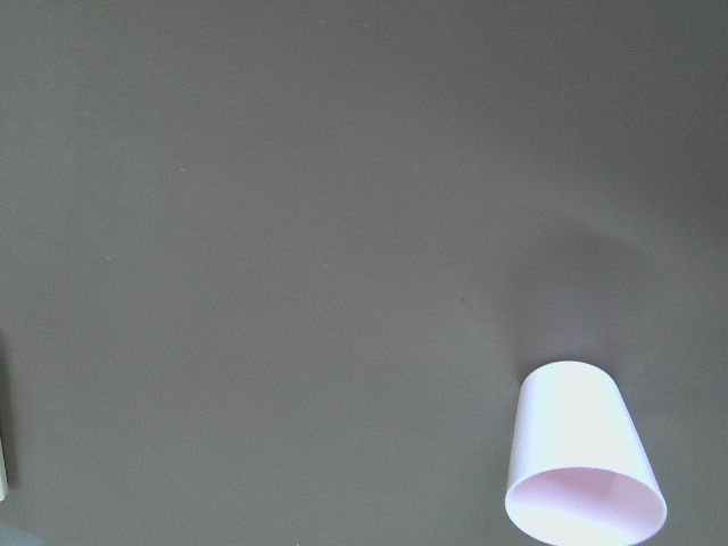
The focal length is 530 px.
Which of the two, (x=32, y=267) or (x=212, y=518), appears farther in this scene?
(x=212, y=518)

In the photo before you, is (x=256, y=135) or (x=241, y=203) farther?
(x=241, y=203)

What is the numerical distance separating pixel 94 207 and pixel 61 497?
39.9 cm

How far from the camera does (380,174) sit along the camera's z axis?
0.271 metres

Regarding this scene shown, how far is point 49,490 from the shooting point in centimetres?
55.8

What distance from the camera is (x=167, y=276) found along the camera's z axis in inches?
13.49

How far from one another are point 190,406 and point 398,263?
227 mm

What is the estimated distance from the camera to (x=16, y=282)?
0.376 metres

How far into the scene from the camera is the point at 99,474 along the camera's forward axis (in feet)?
1.688

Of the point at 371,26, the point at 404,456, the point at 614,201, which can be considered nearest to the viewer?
the point at 371,26

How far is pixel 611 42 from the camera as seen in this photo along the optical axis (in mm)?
217

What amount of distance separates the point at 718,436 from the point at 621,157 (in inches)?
8.02

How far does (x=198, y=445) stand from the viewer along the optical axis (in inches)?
17.69

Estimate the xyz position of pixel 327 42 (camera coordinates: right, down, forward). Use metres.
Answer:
(-0.017, -0.106, 0.240)

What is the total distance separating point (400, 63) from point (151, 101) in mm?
132

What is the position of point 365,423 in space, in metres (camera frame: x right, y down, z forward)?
(0.001, 0.108, 0.389)

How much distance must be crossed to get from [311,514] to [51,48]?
40.8 cm

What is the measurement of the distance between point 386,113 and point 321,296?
122 millimetres

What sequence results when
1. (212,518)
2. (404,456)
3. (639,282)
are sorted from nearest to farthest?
(639,282), (404,456), (212,518)

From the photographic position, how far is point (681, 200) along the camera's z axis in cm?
24.8

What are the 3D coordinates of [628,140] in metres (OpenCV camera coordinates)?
(0.118, -0.061, 0.237)

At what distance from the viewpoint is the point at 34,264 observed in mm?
362

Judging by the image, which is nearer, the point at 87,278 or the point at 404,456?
the point at 87,278
